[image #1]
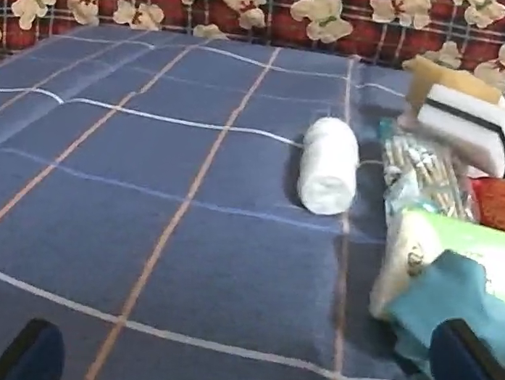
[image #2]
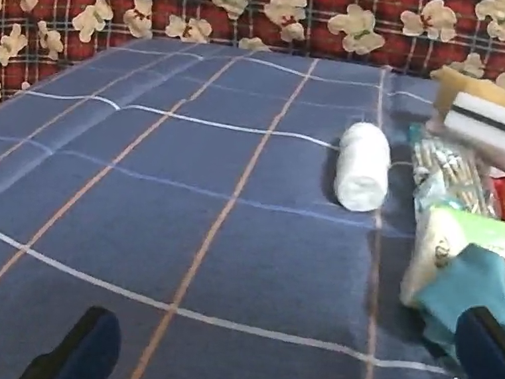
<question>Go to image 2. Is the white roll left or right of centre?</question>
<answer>Right.</answer>
